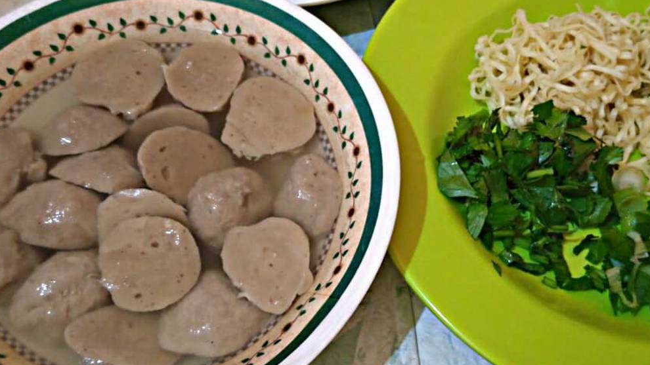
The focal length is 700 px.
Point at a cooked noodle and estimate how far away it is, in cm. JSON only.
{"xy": [628, 84], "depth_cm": 34.1}
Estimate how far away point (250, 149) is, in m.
0.30
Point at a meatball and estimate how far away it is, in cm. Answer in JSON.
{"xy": [119, 341], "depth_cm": 26.1}
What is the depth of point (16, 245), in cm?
27.5
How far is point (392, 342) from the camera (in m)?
0.29
